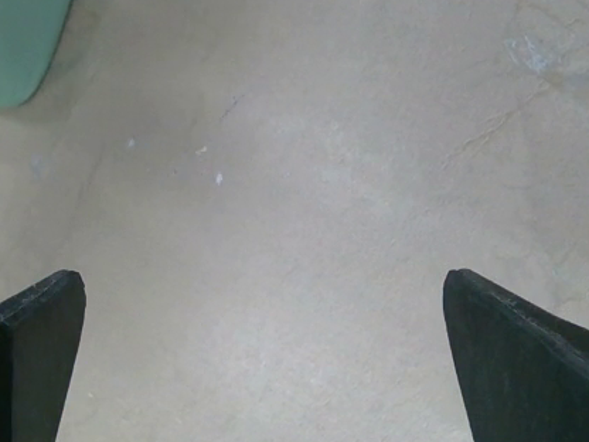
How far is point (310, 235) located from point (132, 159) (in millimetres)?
135

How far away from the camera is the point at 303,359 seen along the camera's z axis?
34.5 centimetres

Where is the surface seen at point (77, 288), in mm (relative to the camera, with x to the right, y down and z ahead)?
(-51, 16, 141)

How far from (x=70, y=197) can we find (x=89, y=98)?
2.73 inches

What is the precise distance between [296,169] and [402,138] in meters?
0.06

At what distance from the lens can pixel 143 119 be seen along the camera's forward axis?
0.40 m

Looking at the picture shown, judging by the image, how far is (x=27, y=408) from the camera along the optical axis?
11.3 centimetres

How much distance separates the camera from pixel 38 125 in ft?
1.42

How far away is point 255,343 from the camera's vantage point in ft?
1.17

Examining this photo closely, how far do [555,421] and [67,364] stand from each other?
99 mm

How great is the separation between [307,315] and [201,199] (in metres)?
0.10

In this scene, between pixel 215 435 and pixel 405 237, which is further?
pixel 215 435

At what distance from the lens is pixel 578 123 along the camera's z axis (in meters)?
0.30

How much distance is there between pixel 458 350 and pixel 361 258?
0.19 meters

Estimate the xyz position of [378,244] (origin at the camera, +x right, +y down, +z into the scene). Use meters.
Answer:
(0.044, 0.012, 0.331)

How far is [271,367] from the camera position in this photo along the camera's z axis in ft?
1.16

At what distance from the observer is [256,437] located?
0.35 m

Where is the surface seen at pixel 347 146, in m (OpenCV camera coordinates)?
(0.029, -0.041, 0.341)

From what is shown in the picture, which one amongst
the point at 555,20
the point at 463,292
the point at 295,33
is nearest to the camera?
the point at 463,292

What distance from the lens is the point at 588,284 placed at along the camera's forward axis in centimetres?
29.1

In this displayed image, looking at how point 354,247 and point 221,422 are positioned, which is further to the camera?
point 221,422

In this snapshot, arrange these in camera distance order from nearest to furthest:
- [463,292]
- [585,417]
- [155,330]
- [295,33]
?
1. [585,417]
2. [463,292]
3. [295,33]
4. [155,330]

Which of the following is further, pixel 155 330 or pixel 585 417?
pixel 155 330
